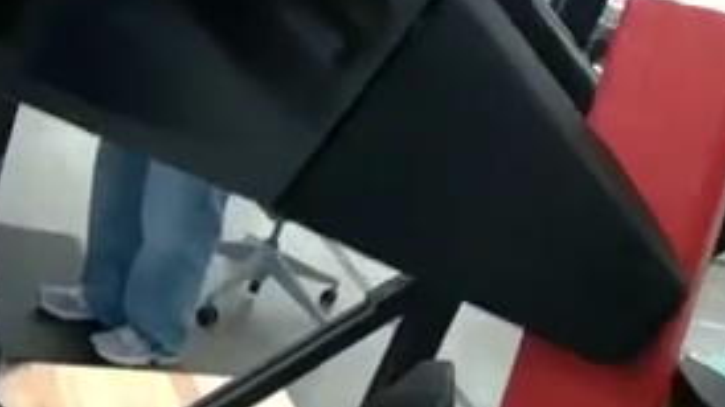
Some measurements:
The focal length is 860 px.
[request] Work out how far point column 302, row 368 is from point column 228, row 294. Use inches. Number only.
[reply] 93.0
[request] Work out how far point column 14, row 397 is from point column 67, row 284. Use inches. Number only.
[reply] 76.7
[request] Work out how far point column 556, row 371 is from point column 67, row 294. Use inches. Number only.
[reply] 101.6
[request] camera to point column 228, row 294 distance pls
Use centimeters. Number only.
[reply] 301.5
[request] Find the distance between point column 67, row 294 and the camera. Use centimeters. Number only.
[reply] 253.3
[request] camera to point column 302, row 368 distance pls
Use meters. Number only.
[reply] 0.694
